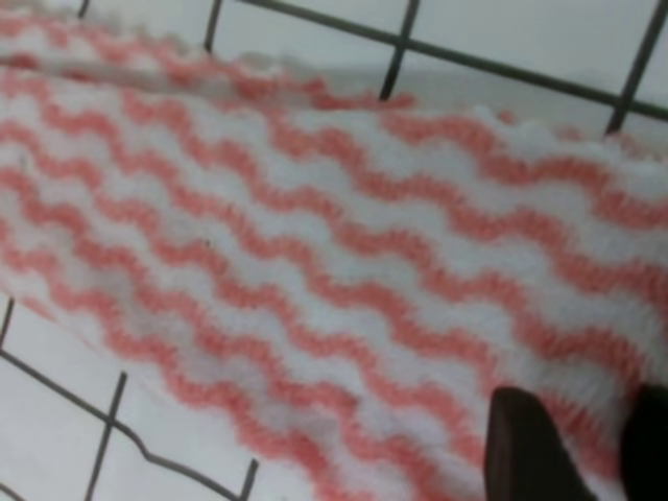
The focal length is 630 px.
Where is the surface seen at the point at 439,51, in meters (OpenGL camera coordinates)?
(0.025, 0.047, -0.137)

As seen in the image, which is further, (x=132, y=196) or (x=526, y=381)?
(x=132, y=196)

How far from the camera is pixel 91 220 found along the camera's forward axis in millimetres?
169

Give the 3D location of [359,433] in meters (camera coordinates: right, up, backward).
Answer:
(0.008, -0.036, -0.139)

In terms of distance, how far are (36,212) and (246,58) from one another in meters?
0.07

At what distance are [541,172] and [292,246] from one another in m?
0.06

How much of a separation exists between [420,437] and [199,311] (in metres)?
0.06

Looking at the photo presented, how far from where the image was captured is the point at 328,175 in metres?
0.14

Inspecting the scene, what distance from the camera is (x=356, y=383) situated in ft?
0.46

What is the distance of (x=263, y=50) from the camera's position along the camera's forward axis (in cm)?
15.3

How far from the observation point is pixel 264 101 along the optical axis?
0.503ft

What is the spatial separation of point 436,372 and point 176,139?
84 millimetres

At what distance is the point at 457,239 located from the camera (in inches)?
5.23

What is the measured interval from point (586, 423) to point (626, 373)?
12 mm

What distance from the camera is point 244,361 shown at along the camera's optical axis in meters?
0.15

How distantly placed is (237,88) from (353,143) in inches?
1.37

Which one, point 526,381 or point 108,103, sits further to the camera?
point 108,103

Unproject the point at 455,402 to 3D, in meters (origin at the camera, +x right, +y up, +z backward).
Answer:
(0.027, -0.027, -0.130)

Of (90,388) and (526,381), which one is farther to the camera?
(90,388)

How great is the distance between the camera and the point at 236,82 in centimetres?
15.5

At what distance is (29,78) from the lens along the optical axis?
0.568 ft
